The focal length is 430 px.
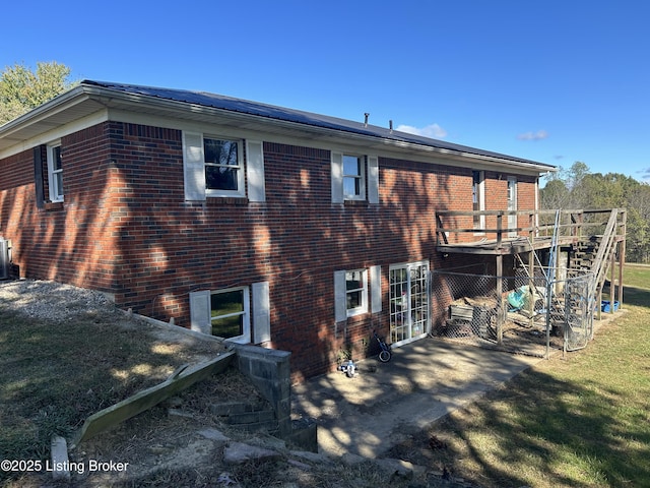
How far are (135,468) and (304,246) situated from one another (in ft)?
21.2

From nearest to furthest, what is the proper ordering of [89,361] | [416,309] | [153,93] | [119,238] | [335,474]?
[335,474], [89,361], [119,238], [153,93], [416,309]

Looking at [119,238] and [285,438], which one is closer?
[285,438]

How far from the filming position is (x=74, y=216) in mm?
7617

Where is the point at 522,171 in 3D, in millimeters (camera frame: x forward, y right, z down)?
(17188, 7878, -2896)

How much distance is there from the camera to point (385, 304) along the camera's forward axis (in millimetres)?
11586

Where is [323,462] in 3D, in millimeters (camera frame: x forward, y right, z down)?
(4051, -14, 2048)

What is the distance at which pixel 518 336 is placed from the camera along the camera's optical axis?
12656 millimetres

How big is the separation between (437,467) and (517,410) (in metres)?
2.54

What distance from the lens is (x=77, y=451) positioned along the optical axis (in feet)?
11.4

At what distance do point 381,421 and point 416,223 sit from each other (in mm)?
6496

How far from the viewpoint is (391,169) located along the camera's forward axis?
11750 mm

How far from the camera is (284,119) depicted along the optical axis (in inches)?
328

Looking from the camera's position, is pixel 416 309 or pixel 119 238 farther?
pixel 416 309

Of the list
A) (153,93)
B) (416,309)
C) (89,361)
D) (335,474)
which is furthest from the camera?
(416,309)

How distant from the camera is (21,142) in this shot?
935cm

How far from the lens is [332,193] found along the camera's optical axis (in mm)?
10188

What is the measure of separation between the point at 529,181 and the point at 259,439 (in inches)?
679

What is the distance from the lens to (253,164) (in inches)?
332

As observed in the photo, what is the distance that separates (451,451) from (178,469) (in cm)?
451

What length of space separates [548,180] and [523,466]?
63782mm

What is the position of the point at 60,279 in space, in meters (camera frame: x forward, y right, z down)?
(8.23, -5.05, 0.67)

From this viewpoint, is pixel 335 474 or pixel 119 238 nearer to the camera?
pixel 335 474
